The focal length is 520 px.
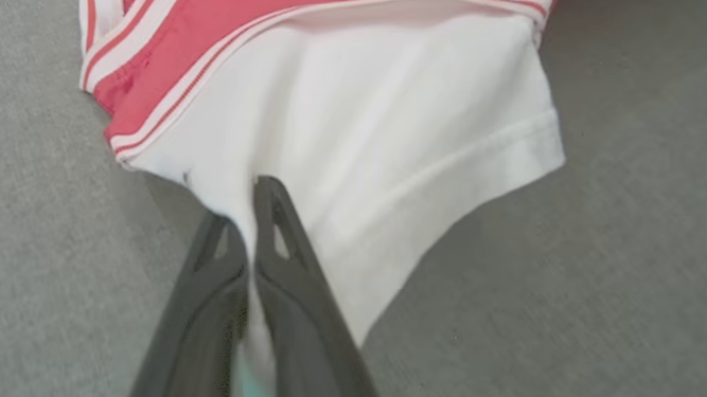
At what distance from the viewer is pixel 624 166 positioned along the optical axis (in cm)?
23.1

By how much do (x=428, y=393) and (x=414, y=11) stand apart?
0.424 ft

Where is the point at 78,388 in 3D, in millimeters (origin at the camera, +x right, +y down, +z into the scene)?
(-87, 61, 157)

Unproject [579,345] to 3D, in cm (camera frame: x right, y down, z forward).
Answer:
(7.3, 4.8, 19.4)

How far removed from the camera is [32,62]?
217 mm

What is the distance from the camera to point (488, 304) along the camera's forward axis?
0.636 ft

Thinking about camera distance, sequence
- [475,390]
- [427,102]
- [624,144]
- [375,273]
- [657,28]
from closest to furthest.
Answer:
[375,273] < [427,102] < [475,390] < [624,144] < [657,28]

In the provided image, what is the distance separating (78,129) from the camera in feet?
0.659

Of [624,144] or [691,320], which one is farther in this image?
[624,144]

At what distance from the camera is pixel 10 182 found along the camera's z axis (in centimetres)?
18.5

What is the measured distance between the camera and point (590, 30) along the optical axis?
266mm

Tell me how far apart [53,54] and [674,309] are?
275mm

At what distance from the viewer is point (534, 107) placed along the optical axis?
16.9 centimetres

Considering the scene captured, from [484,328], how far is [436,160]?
0.071 metres

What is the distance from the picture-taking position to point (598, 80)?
0.822ft

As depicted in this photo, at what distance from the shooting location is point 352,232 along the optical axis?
5.05 inches

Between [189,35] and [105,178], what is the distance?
0.070 m

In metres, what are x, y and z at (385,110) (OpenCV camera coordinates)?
(0.009, -0.025, 0.151)

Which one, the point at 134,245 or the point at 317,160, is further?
the point at 134,245

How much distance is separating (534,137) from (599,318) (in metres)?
0.074

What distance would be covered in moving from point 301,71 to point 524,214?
0.106 metres

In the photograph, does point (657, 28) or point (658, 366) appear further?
point (657, 28)

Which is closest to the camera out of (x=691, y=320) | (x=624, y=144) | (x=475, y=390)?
(x=475, y=390)
